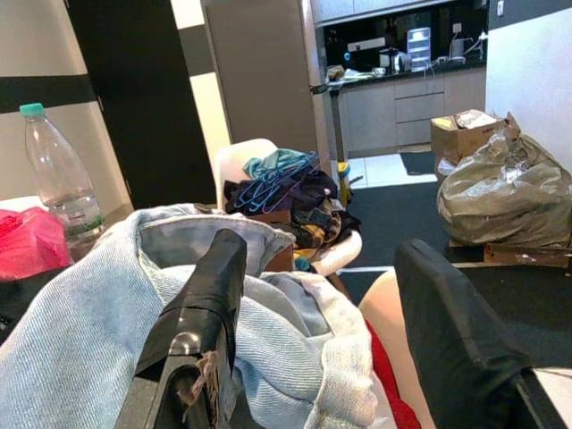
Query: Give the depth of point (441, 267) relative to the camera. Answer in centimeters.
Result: 8.4 cm.
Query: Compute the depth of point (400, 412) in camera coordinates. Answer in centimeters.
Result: 37.3 cm.
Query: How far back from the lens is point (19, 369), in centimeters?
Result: 11.1 cm.
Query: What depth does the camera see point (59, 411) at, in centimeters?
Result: 11.0 cm.
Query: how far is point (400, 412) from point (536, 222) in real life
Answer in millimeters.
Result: 1288 mm.
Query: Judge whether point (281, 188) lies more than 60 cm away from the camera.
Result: Yep.
